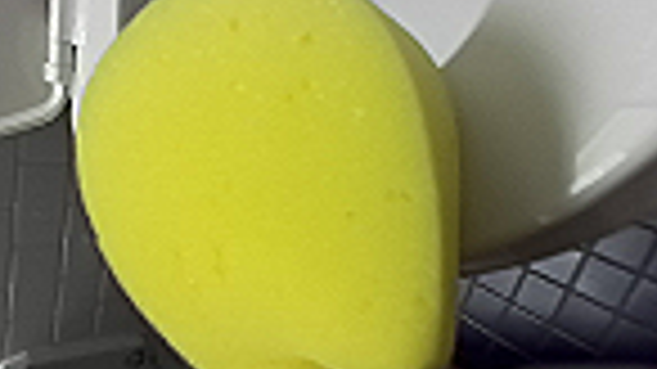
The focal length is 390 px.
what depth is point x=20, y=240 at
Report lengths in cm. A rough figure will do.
approximately 69cm
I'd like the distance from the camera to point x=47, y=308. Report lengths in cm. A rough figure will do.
approximately 76cm
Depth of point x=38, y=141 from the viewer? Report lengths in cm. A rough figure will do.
approximately 66cm
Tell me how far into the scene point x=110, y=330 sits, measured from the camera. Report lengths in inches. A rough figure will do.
approximately 34in
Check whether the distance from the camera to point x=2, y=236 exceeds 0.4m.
yes
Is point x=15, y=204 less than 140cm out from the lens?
yes
